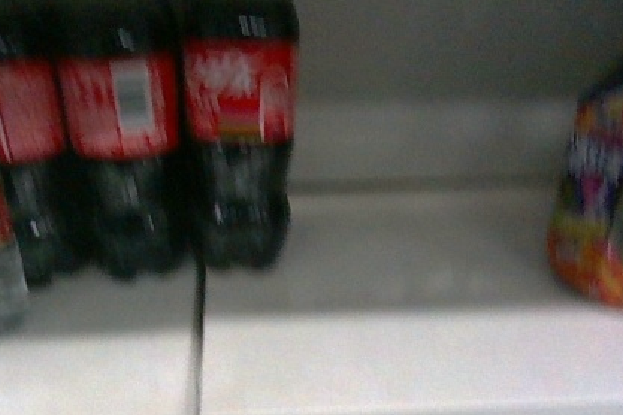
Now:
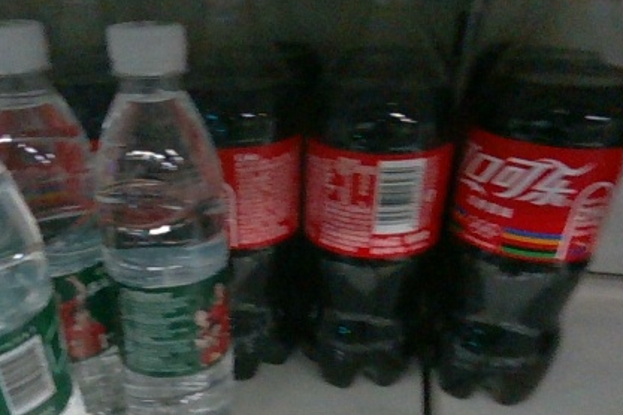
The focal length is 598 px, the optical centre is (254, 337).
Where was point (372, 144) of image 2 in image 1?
[104, 57]
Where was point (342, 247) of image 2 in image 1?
[101, 153]
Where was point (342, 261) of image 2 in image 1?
[103, 166]
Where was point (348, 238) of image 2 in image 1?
[103, 143]
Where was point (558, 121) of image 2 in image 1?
[235, 28]
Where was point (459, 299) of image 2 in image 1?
[203, 188]
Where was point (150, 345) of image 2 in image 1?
out of view
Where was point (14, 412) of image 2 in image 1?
out of view
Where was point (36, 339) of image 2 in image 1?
out of view
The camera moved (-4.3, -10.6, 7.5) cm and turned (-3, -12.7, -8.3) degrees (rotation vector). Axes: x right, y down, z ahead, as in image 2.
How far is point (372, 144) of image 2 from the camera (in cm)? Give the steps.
In image 1: (104, 57)
Lens distortion: small
With the camera's turn undone = (104, 57) rotated by (3, 12.7, 8.3) degrees = (281, 15)
Disparity in y = 15 - 144 = -129 px
Pixels from centre = 15 - 337 = -322 px
Depth = (focal length * move down - pixels from centre * move ahead) / disparity = (598 * (-10.6) - (-322) * 7.5) / (-129) = (-6338.8 - (-2415)) / (-129) = -3923.8 / (-129) = 30.4 cm
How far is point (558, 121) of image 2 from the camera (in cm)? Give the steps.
In image 1: (235, 28)
Lens distortion: small
With the camera's turn undone = (235, 28) rotated by (3, 12.7, 8.3) degrees = (420, -11)
Disparity in x = 420 - 558 = -138 px
Pixels from centre = 420 - 254 = 166 px
Depth = (focal length * move right - pixels from centre * move ahead) / disparity = (598 * (-4.3) - 166 * 7.5) / (-138) = (-2571.4 - 1245) / (-138) = -3816.4 / (-138) = 27.7 cm
